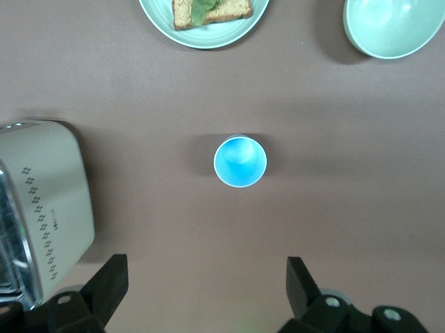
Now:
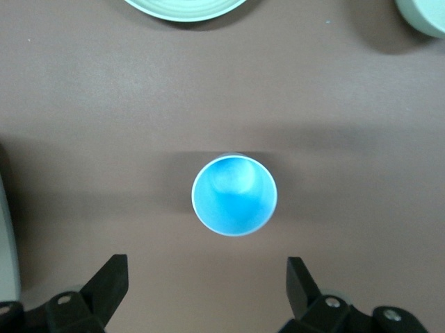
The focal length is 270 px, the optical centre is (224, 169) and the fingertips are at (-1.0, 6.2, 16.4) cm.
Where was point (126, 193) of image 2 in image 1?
[166, 163]
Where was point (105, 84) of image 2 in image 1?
[150, 89]
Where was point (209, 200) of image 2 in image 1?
[224, 166]
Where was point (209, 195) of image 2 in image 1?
[223, 163]
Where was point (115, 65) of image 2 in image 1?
[156, 76]
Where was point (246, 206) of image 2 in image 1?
[248, 170]
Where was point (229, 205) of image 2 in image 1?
[236, 169]
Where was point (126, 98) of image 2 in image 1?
[164, 98]
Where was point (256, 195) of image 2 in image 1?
[254, 163]
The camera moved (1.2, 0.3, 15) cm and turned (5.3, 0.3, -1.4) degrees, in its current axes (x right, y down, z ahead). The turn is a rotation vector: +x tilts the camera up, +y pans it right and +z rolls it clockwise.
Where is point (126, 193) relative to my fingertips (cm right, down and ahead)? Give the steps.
Match in image 1: (166, 163)
Lens distortion: small
Corrected for the turn = (166, 163) rotated by (-5.3, -0.3, 1.4) degrees = (164, 187)
Disparity in x = 164 - 126 = 38 px
Pixels from centre = 164 - 224 = -60 px
Depth = (focal length · move right - pixels from centre · move ahead) / disparity = (270 · 1.2 - (-60) · 15) / 38 = (324 - (-900)) / 38 = 1224 / 38 = 32.2 cm
Right of the camera ≈ -11.8 cm
Down from the camera ≈ 2.9 cm
Offset = (right, down, depth) - fingertips = (-11.8, 2.9, 32.2) - (-1.0, 6.2, 16.4) = (-10.8, -3.3, 15.8) cm
Would closing now pinch that exact spot? no
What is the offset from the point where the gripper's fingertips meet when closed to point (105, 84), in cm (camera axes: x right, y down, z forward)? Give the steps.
Match in image 1: (150, 89)
Lens distortion: small
Corrected for the turn = (150, 89) rotated by (-5.3, -0.3, 1.4) degrees = (152, 114)
Disparity in x = 152 - 105 = 47 px
Pixels from centre = 152 - 224 = -72 px
Depth = (focal length · move right - pixels from centre · move ahead) / disparity = (270 · 1.2 - (-72) · 15) / 47 = (324 - (-1080)) / 47 = 1404 / 47 = 29.9 cm
Right of the camera ≈ -13.3 cm
Down from the camera ≈ -9.4 cm
Offset = (right, down, depth) - fingertips = (-13.3, -9.4, 29.9) - (-1.0, 6.2, 16.4) = (-12.3, -15.6, 13.5) cm
Would closing now pinch that exact spot? no
